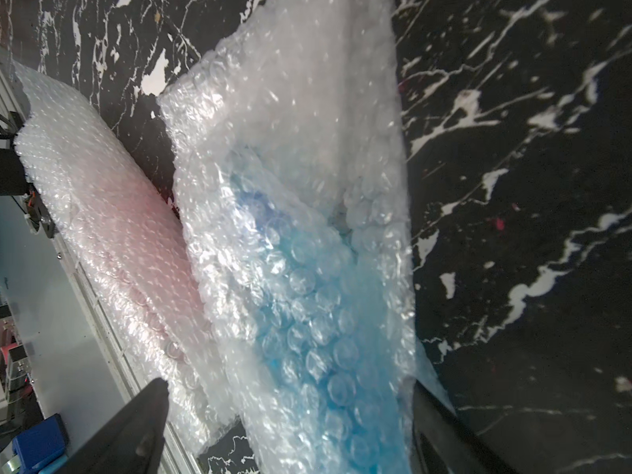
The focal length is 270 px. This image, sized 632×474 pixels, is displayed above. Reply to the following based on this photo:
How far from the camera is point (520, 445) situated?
0.124 meters

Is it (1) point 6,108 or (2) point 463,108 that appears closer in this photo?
(2) point 463,108

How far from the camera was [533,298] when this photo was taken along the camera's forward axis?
0.115m

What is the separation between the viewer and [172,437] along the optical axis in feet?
0.852

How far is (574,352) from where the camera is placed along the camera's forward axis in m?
0.112

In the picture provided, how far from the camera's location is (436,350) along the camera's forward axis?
0.133 meters

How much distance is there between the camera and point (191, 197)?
0.365 ft

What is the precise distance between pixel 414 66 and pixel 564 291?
0.102m

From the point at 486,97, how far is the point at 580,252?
0.063 metres

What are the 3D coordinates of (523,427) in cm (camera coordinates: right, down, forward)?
(8.6, 7.5, 12.3)

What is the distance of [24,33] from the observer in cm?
31.0

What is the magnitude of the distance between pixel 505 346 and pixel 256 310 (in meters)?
0.105

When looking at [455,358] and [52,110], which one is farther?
[52,110]

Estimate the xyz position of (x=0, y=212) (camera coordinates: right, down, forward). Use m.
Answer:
(-0.648, -0.048, 0.468)

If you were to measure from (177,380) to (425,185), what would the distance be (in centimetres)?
15.6

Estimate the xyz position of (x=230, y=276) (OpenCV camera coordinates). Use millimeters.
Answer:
(-36, 15, 106)

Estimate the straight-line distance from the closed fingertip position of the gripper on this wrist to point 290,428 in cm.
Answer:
1.6

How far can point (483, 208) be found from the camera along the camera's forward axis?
4.65 inches

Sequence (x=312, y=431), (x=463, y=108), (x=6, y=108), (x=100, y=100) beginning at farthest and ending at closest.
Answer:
(x=6, y=108) → (x=100, y=100) → (x=463, y=108) → (x=312, y=431)

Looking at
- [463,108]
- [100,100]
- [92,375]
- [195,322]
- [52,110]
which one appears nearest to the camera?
[463,108]

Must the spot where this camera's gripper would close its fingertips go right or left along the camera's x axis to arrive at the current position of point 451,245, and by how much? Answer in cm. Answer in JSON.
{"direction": "right", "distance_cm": 7.0}

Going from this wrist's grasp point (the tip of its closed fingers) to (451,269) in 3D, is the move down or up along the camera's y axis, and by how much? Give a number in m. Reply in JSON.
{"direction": "up", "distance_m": 0.038}

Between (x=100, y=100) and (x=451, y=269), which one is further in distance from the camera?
(x=100, y=100)

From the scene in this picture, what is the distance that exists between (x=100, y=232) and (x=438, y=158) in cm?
19.9

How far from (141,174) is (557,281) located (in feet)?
0.846

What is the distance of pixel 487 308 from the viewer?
122 millimetres

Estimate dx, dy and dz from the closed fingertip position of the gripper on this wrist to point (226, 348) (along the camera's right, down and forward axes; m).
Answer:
(-0.027, -0.007, 0.015)
